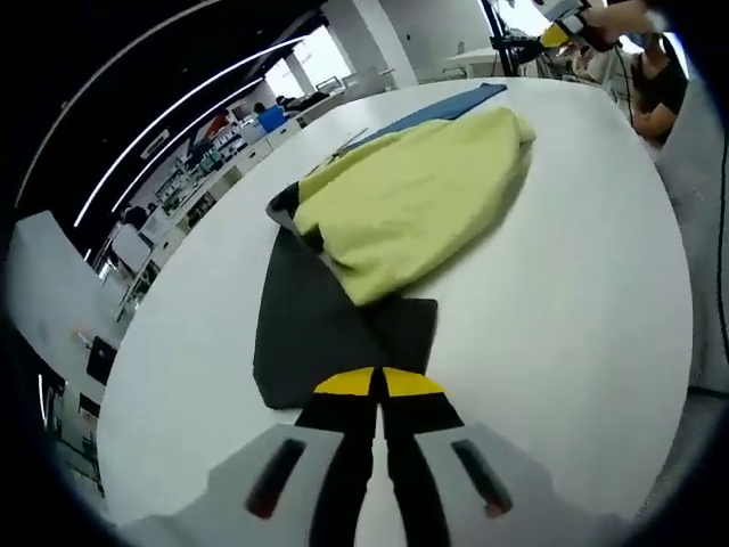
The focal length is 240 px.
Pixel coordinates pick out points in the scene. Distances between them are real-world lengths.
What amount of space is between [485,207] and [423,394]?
0.149 meters

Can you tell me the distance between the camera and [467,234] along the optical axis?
170 millimetres

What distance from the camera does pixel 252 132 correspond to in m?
2.221

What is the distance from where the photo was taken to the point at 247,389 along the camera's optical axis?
0.173 meters

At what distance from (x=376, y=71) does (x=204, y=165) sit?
4.404 meters

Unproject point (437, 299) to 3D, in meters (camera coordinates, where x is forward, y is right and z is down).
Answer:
(0.160, 0.043, 0.021)

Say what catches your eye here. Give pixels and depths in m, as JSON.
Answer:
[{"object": "garment", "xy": [410, 205], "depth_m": 0.224}]

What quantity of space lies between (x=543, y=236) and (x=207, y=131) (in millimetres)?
7213

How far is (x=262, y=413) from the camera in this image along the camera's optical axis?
0.503 feet

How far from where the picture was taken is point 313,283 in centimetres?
20.7

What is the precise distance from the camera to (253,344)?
0.206 meters

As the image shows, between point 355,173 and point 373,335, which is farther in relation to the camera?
point 355,173

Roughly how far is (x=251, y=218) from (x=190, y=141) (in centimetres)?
672.5

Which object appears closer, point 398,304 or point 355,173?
point 398,304

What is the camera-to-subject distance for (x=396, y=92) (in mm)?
724

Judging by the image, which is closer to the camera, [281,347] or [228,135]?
[281,347]

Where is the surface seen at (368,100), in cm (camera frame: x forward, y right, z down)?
(79.8, -3.0, -67.2)

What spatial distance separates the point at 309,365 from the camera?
0.526ft
